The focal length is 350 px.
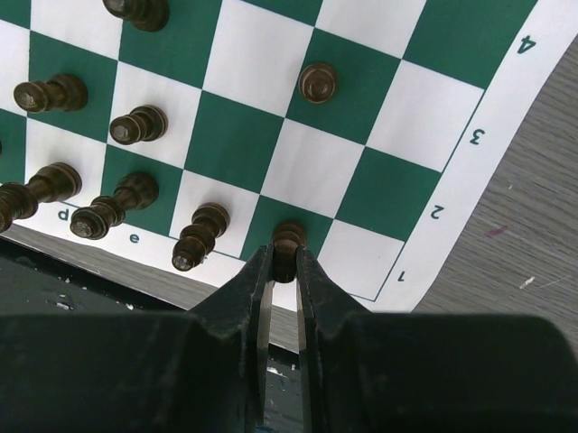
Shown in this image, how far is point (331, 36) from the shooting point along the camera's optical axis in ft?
0.454

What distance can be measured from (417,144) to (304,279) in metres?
0.085

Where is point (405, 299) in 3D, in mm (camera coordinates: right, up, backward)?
(60, -44, -184)

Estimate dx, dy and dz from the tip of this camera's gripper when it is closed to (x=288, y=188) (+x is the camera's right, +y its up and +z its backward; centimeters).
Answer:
(0.2, 3.1, -1.5)

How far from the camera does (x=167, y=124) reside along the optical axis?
156 millimetres

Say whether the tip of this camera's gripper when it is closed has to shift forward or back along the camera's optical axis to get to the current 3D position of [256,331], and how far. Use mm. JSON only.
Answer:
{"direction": "back", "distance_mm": 71}

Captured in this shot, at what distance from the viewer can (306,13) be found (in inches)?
5.35

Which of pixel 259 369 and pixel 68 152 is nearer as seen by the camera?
pixel 259 369

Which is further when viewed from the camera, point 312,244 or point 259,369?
point 312,244

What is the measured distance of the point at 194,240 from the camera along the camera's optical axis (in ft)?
0.464

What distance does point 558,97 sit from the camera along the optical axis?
5.64 inches

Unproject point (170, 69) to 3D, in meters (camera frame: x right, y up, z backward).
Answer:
(-0.050, 0.061, -0.147)

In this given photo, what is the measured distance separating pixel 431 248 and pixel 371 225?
0.032 metres

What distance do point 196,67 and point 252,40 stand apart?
2.6 cm

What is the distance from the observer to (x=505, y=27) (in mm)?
134

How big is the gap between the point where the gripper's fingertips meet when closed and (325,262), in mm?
36

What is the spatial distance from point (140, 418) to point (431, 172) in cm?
15.3

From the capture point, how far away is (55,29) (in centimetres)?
14.4

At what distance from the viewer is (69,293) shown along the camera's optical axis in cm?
19.7

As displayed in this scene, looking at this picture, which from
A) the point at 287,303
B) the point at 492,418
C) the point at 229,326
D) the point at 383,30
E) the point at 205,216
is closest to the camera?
the point at 492,418

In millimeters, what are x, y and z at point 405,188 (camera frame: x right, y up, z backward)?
(53, 12, -161)

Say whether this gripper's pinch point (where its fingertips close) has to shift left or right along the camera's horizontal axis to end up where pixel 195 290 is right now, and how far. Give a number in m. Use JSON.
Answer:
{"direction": "left", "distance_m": 0.048}

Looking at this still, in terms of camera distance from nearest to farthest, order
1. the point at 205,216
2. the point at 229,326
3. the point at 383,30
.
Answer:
the point at 229,326, the point at 383,30, the point at 205,216

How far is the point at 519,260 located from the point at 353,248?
82 millimetres

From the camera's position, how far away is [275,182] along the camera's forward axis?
0.163 metres

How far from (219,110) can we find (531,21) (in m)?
0.127

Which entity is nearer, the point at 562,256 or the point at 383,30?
the point at 383,30
